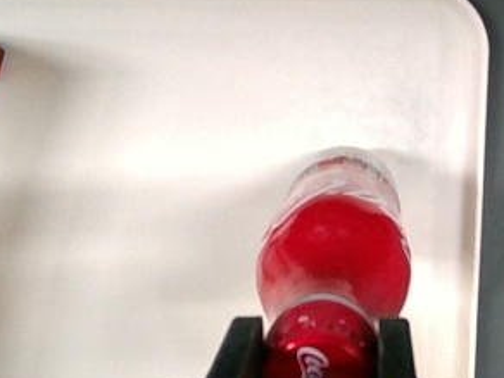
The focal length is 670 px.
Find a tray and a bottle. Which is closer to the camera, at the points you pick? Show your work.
Tray: at (163, 107), depth ≈ 35.7 cm
Bottle: at (335, 254), depth ≈ 17.8 cm
Comparison: 17.8 < 35.7
Closer: bottle
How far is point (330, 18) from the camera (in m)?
0.347
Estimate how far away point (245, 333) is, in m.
0.143
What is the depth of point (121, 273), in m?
0.363
